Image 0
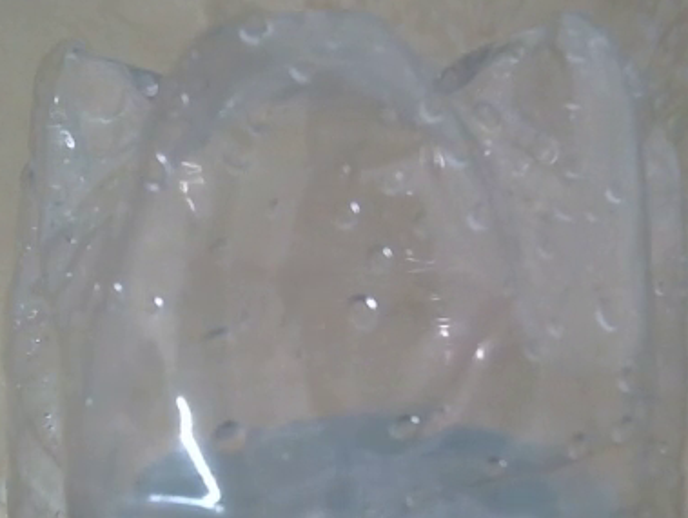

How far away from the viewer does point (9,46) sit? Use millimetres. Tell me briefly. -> 288mm from the camera.
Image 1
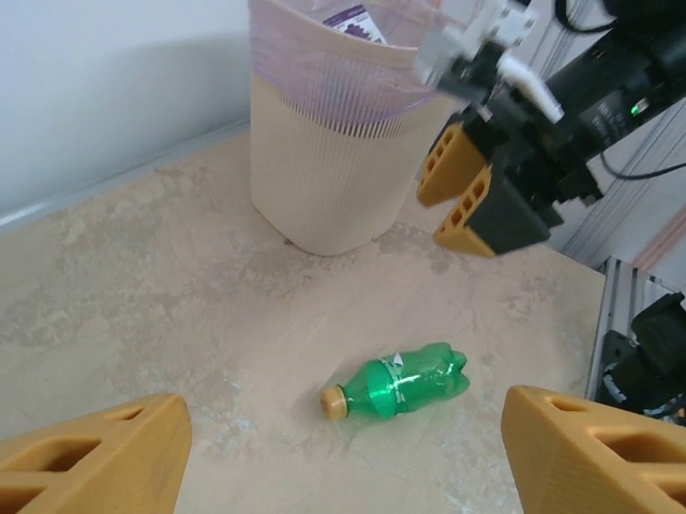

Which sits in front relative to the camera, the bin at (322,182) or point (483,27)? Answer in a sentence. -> Point (483,27) is closer.
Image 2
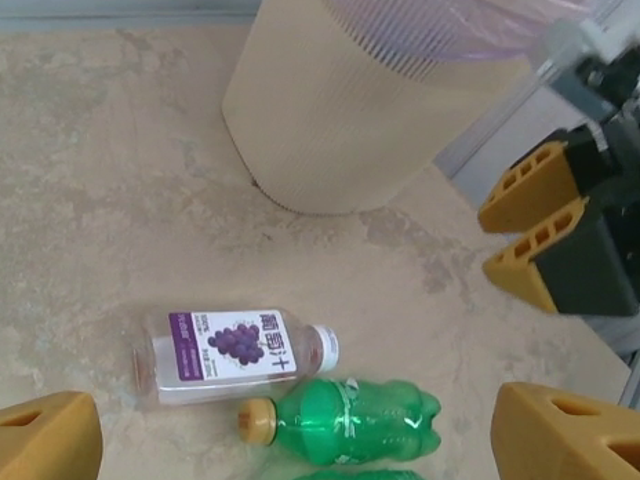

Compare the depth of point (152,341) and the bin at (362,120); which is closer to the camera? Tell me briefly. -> Going with point (152,341).
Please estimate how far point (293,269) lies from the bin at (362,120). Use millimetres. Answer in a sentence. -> That's roughly 159mm.
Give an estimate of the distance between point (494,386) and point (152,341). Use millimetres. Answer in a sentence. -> They're about 369mm apart.
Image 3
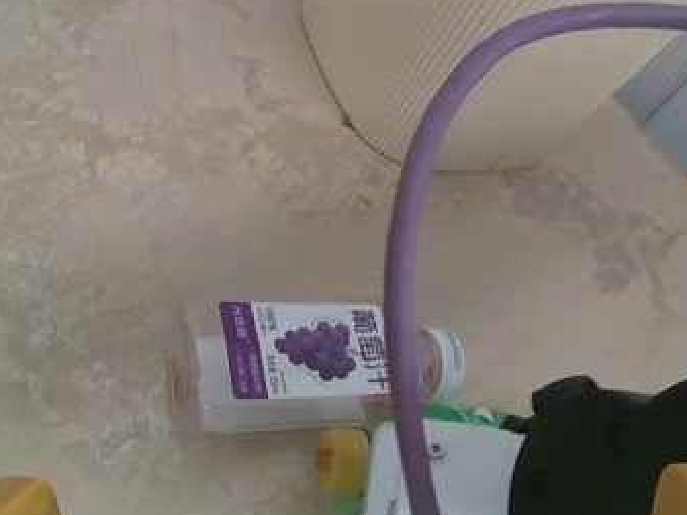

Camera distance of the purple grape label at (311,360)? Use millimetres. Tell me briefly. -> About 402mm.
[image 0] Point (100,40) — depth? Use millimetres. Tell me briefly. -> About 287mm from the camera.
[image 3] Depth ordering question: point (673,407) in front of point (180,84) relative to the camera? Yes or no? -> Yes.
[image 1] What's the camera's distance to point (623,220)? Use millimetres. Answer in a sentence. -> It's about 720mm away.
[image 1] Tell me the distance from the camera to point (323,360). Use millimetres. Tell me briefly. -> 478mm, roughly.
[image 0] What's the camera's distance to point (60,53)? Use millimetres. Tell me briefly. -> Estimated at 286mm.
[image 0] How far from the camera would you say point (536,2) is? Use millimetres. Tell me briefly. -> Somewhere near 281mm.
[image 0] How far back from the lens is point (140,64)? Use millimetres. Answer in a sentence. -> The depth is 284mm.
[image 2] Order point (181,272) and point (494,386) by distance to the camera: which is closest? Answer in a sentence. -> Point (181,272) is nearer the lens.
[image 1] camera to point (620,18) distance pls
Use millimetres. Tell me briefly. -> Around 221mm.
